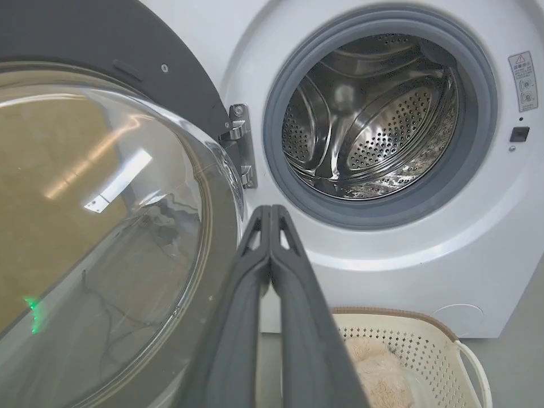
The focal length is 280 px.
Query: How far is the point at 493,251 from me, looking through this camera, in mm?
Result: Somewhere near 465 millimetres.
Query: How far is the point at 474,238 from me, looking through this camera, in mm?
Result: Somewhere near 457 millimetres.
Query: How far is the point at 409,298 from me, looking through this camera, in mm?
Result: Somewhere near 541 millimetres.
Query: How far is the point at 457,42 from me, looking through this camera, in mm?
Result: Somewhere near 331 millimetres.
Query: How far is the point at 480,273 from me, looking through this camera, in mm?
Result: Somewhere near 492 millimetres.
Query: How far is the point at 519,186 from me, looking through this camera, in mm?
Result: Somewhere near 412 millimetres.
